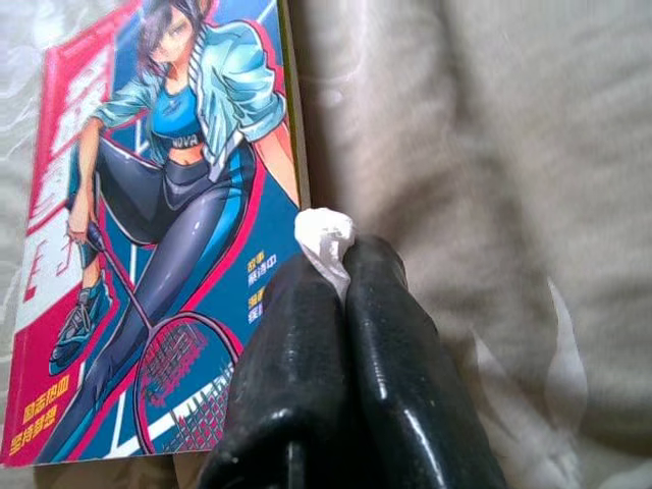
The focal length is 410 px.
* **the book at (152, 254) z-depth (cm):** 12
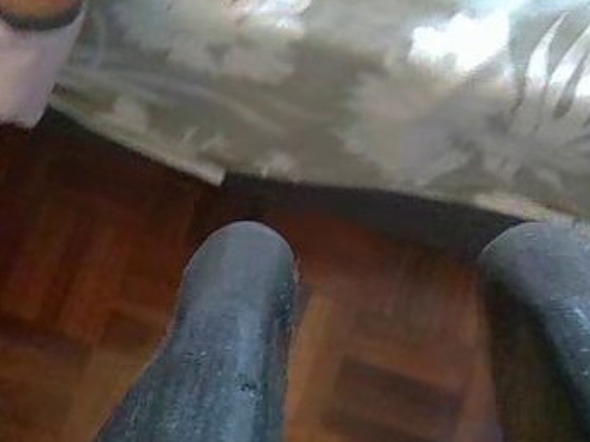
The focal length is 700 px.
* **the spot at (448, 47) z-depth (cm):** 26
